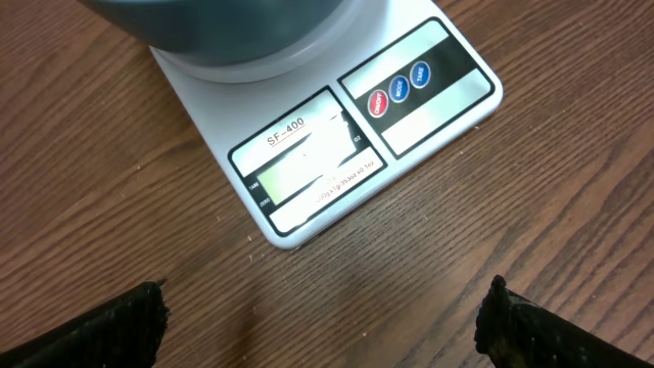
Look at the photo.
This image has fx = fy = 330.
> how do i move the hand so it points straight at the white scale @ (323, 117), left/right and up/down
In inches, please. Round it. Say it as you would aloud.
Left: zero inches and up: one inch.
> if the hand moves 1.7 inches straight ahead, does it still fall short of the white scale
Yes.
